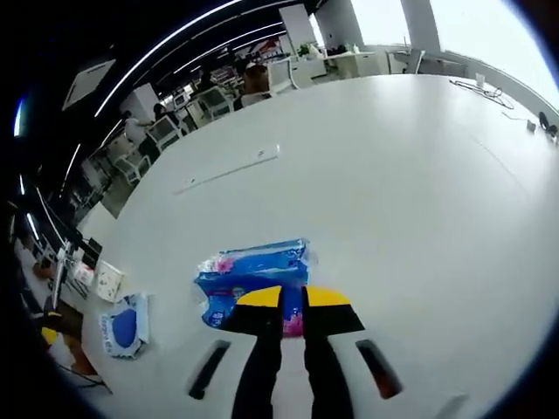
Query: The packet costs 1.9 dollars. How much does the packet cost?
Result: The packet costs 1.9 dollars.
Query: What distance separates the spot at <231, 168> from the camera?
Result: around 15.8 in
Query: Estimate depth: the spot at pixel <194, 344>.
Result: around 6.1 in
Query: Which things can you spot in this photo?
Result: A gripper, plastic packets, a large table, office chairs, people, cables and ceiling lights
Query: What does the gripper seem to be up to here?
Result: It seems to be reaching for or grasping a packet on the table.
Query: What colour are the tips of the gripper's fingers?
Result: Yellow
